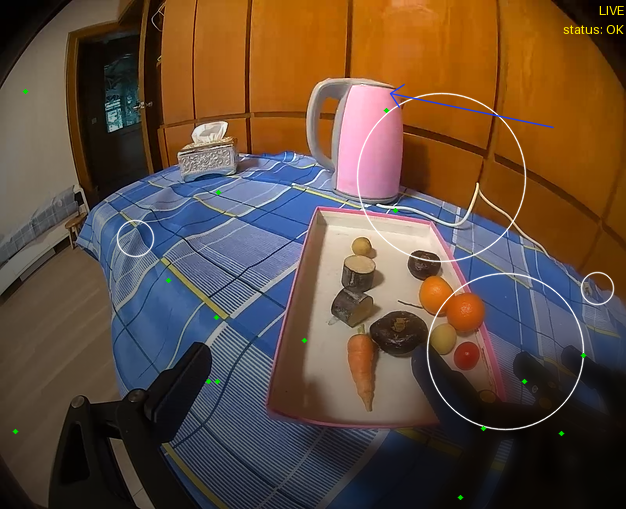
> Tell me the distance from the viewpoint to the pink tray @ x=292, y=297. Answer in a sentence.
The z-distance from the camera to the pink tray @ x=292, y=297 is 21.4 cm.
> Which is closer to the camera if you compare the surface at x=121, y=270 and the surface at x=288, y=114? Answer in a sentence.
In the depth comparison of the surface at x=121, y=270 and the surface at x=288, y=114, the closer one is the surface at x=121, y=270.
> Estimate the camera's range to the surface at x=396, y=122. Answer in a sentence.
Along the camera's viewing axis, the surface at x=396, y=122 is 36.0 cm out.
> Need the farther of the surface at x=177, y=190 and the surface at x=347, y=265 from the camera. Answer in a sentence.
From the camera's viewpoint, the farther of the surface at x=177, y=190 and the surface at x=347, y=265 is the surface at x=177, y=190.
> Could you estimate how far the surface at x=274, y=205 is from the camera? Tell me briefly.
The depth of the surface at x=274, y=205 is 44.0 cm.
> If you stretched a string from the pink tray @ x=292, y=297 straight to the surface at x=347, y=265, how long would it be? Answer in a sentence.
The direct distance between the pink tray @ x=292, y=297 and the surface at x=347, y=265 works out to 7.3 cm.
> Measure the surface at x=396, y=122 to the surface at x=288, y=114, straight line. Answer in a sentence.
The distance separating the surface at x=396, y=122 and the surface at x=288, y=114 is roughly 42.8 cm.
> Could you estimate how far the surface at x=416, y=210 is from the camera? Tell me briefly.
The surface at x=416, y=210 is at a depth of 41.6 cm.
